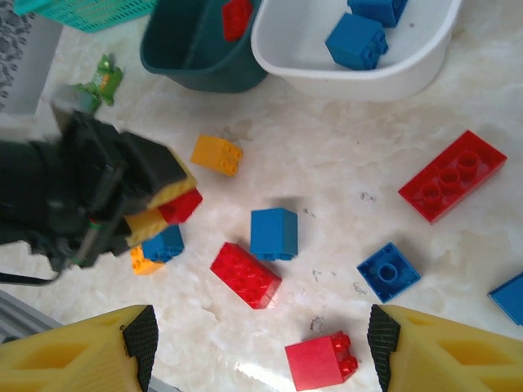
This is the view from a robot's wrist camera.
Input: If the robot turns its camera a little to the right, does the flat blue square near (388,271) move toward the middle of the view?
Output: Yes
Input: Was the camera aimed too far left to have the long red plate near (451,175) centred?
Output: Yes
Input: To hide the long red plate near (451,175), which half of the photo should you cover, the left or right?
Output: Right
